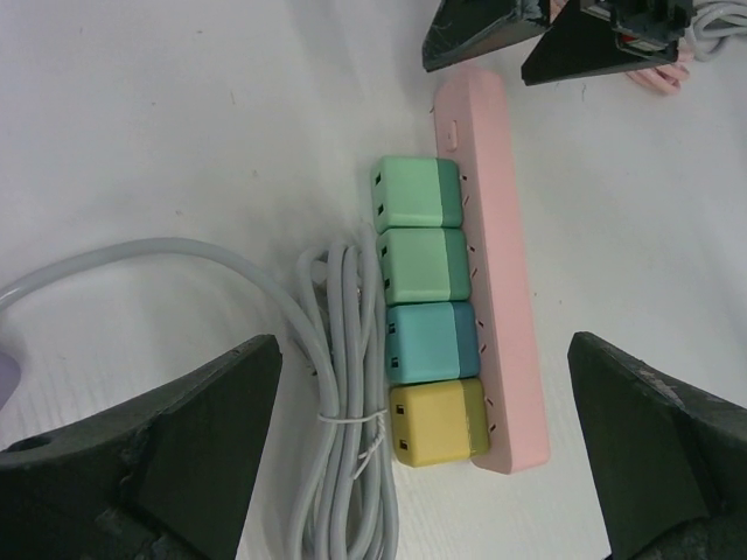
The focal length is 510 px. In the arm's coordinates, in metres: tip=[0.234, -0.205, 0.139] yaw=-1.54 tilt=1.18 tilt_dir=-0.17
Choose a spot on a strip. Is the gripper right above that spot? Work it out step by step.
Strip: at (502, 292)
Going straight down, the gripper lands at: (341, 368)
Error right in the image ≈ 0.084 m
Error up in the image ≈ 0.041 m
Image right, in the arm's axes = (cos(yaw), sin(yaw)) = (cos(-1.54), sin(-1.54)) = (0.031, -1.000)
Image up, in the arm's axes = (-sin(yaw), cos(yaw)) = (1.000, 0.031)
Move = error right × image right + error up × image up = 0.084 × (0.031, -1.000) + 0.041 × (1.000, 0.031) = (0.044, -0.083) m
Target = tip + move = (0.234, -0.205) + (0.044, -0.083) = (0.278, -0.288) m
Length of the move = √(0.044² + (-0.083)²) = 0.094 m
Lined up (within 0.02 m)? 0.094 ≥ 0.02, so no
